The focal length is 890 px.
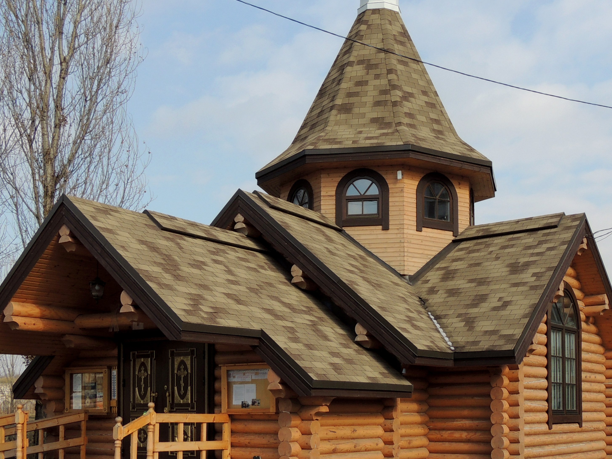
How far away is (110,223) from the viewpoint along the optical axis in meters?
12.6

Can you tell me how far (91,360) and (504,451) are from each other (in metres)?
6.88

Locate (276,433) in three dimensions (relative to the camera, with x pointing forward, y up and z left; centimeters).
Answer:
(1216, -275, 40)

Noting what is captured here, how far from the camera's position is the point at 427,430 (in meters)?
14.5

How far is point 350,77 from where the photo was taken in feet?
64.8

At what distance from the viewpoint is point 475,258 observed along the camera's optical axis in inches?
656

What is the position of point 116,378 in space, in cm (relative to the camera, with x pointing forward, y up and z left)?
(1430, -233, 296)

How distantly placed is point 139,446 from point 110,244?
3550 mm

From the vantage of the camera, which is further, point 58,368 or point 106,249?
point 58,368

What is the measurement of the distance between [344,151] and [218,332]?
6997 millimetres

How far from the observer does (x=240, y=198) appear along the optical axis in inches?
592

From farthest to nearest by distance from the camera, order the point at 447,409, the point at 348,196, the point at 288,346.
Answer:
1. the point at 348,196
2. the point at 447,409
3. the point at 288,346

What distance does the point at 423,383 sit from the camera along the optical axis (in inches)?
575

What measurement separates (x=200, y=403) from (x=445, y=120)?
30.4 ft

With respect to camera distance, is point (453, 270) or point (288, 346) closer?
point (288, 346)

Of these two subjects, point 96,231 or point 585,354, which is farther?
point 585,354

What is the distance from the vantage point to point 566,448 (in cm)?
1542

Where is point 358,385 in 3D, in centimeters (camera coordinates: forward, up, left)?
(1211, -211, -72)

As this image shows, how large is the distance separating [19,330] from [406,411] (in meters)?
6.05

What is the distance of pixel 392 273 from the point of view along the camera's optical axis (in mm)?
16576

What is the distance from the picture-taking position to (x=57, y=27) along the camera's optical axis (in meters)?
18.4

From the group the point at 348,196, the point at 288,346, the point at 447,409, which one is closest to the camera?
the point at 288,346

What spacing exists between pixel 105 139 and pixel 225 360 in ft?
25.5
